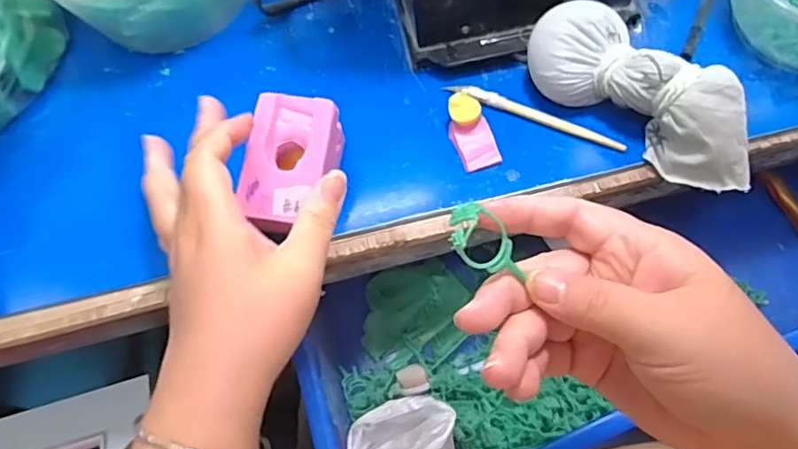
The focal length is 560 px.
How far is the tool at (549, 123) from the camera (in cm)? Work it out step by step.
Edge pixels: (454, 88), (626, 146)
Physical span parallel to the image plane ≈ 11.5 cm
Apparent span = √((626 - 454)² + (146 - 88)²) = 182 px
Depth = focal length × physical span / apparent span = 560 × 11.5 / 182 = 35.4 cm
